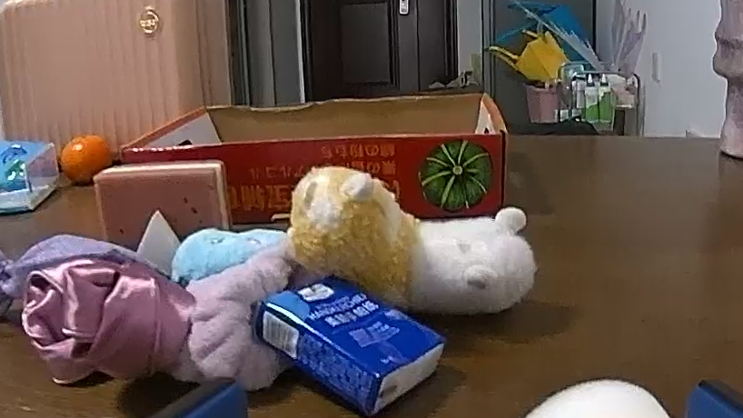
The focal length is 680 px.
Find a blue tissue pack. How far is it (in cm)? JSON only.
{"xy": [349, 342], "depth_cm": 28.7}
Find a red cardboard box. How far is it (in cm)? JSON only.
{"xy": [434, 149], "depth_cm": 52.4}
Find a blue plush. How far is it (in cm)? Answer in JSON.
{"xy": [207, 252], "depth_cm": 37.7}
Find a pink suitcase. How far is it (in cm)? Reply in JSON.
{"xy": [112, 51], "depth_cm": 70.8}
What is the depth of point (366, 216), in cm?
31.9
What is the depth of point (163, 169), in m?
0.44
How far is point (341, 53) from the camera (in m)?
4.91
